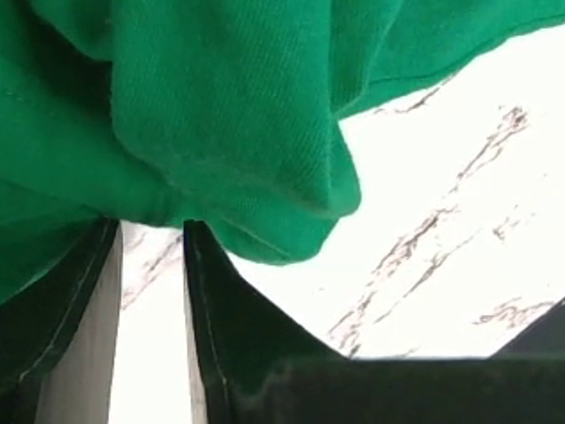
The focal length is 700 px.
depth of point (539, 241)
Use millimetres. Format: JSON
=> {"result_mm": 266}
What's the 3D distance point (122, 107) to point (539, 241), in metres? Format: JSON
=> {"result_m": 0.210}
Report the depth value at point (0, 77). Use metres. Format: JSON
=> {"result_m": 0.102}
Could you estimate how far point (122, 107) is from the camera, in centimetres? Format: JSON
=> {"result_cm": 9.0}
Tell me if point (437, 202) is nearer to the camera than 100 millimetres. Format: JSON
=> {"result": false}
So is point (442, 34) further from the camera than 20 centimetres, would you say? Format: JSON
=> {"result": false}
